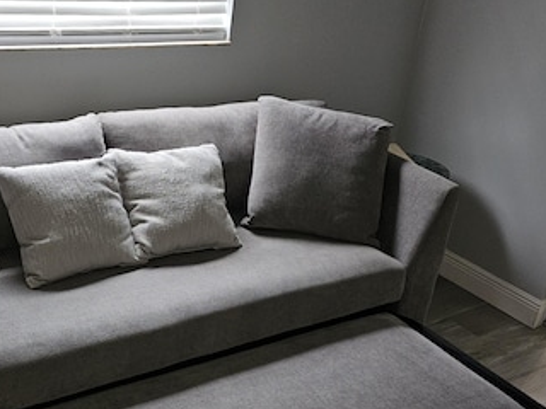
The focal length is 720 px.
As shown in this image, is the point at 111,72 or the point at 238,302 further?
the point at 111,72

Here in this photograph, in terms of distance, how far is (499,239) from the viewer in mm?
3228

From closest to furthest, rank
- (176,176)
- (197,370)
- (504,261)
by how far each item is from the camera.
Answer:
(197,370)
(176,176)
(504,261)

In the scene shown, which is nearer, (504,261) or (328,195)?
(328,195)

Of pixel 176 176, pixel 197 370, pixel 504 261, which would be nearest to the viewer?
pixel 197 370

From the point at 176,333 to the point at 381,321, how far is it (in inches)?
28.6

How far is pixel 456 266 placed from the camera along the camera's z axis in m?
3.42

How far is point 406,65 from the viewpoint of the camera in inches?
137

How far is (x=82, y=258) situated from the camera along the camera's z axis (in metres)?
2.10

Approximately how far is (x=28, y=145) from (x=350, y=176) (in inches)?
43.1

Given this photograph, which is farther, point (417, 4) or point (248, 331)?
point (417, 4)

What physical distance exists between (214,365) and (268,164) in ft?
2.76

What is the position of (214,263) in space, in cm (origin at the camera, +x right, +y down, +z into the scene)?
(-19, 19, 230)

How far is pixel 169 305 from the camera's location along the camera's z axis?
79.9 inches

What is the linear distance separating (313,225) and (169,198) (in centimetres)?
55

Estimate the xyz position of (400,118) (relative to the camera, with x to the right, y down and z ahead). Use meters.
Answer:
(0.61, -0.41, 3.61)

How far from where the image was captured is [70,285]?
207 centimetres

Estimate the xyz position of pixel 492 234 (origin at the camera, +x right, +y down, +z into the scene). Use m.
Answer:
(0.95, 0.14, 3.26)

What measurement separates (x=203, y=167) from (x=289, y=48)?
0.88 meters

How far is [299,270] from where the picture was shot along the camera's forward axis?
2.34m

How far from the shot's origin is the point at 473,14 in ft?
10.5

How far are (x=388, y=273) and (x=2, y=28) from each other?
154cm

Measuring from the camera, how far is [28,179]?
2.09 metres
